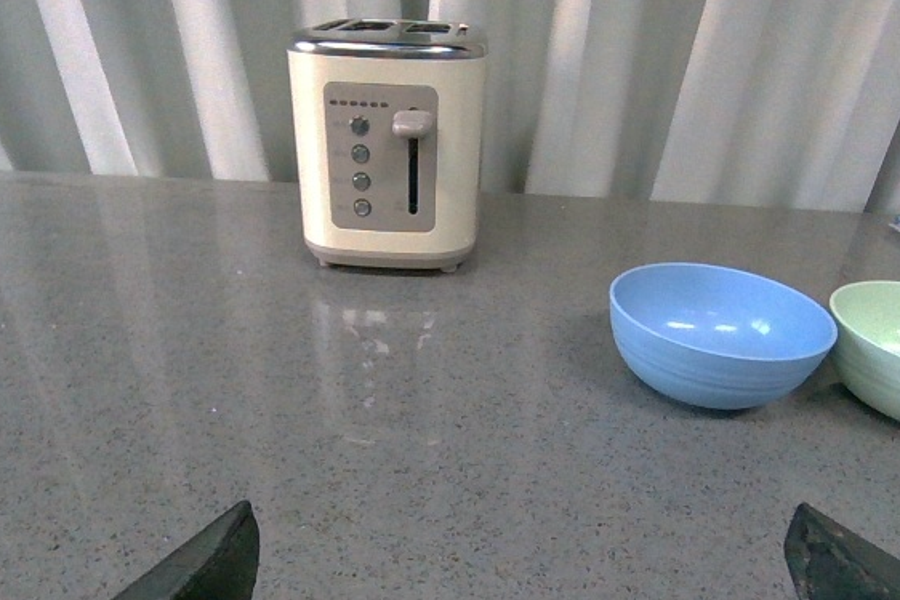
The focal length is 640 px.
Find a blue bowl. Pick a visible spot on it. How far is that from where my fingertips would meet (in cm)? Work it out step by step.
Where the fingertips would meet: pixel (510, 526), depth ≈ 10.2 cm
Blue bowl: pixel (719, 338), depth ≈ 44.3 cm
Ahead = object depth − fingertip depth = 44.3 − 10.2 = 34.1 cm
Right of the fingertips ≈ 17.6 cm
Down from the fingertips ≈ -5.9 cm
Straight-line distance = √(ahead² + right² + down²) = √(34.1² + 17.6² + (-5.9)²) = 38.8 cm
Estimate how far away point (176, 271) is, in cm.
55.7
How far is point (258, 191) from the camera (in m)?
0.77
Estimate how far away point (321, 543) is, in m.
0.29
